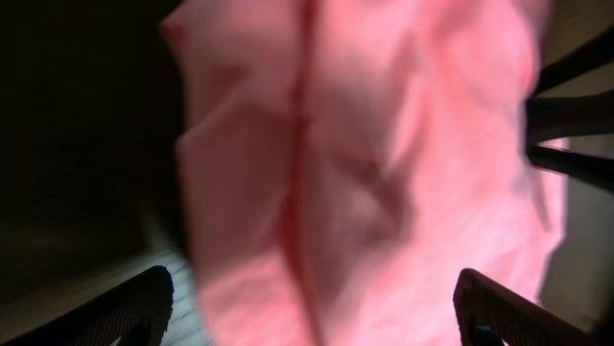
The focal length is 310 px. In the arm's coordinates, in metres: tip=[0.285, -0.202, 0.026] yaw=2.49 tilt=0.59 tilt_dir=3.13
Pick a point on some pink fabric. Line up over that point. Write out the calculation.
Pink fabric: pixel (363, 188)
Spot straight below the gripper: (280, 261)
Gap right in the image ≈ 0.035 m
Gap up in the image ≈ 0.024 m
Image right, in the arm's axes = (cos(yaw), sin(yaw)) = (cos(2.49), sin(2.49)) = (-0.795, 0.606)
Image up, in the arm's axes = (-sin(yaw), cos(yaw)) = (-0.606, -0.795)
Move = gap right * image right + gap up * image up = 0.035 * (-0.795, 0.606) + 0.024 * (-0.606, -0.795) = (-0.042, 0.002) m
New position = tip + move = (0.285, -0.202) + (-0.042, 0.002) = (0.243, -0.200) m
Length of the move = sqrt((-0.042)^2 + 0.002^2) = 0.042 m
Lined up to begin with (within 0.02 m)? 0.042 >= 0.02, so no
